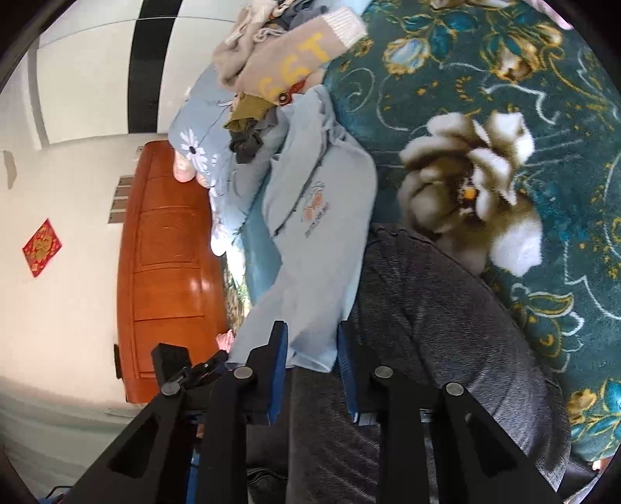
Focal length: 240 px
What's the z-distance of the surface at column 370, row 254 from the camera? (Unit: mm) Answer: 155 mm.
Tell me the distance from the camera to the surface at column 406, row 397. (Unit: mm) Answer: 64 mm.
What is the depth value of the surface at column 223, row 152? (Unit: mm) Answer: 880 mm.
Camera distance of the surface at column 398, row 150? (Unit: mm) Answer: 230 mm.
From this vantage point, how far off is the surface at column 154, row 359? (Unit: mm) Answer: 326 mm.
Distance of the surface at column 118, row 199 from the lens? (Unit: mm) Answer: 1221 mm.
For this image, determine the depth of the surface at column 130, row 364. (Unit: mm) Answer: 865 mm.
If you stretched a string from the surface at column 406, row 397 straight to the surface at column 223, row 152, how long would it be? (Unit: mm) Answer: 1044 mm.
